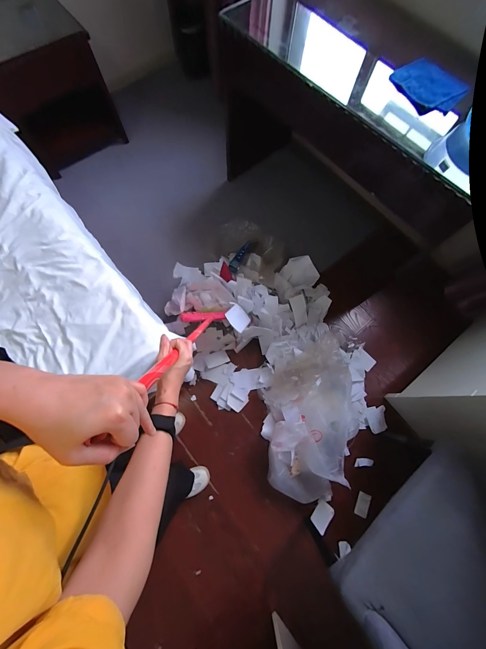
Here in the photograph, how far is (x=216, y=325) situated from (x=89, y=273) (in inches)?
24.82

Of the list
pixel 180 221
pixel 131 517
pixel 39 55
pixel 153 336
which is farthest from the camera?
pixel 180 221

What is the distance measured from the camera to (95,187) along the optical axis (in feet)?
6.196

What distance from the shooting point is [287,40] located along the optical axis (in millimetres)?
1871

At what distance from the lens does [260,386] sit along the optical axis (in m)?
1.261

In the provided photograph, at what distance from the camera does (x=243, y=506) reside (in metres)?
1.117

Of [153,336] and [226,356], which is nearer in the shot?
[153,336]

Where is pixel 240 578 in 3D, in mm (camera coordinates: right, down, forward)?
(-11, 1018, 1008)

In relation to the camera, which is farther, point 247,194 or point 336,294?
point 247,194

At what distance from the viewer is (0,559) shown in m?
0.179

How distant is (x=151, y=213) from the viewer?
2.041 m

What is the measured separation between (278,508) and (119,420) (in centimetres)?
115.1

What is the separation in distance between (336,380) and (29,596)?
3.816 feet

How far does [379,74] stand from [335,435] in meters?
2.039

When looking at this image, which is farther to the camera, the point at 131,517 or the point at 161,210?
the point at 161,210

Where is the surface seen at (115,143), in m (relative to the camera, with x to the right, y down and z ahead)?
(-0.902, -1.271, 1.775)

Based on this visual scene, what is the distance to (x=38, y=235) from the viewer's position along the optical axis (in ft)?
3.283

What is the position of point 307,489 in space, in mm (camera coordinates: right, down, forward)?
(281, 720, 1101)

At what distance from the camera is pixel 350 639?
0.943 metres

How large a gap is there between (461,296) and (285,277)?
3.210ft

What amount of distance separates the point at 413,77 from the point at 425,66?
54 mm

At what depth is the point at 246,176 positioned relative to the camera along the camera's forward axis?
5.529ft

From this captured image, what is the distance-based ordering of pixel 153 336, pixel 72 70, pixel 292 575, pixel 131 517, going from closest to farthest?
pixel 131 517
pixel 153 336
pixel 292 575
pixel 72 70
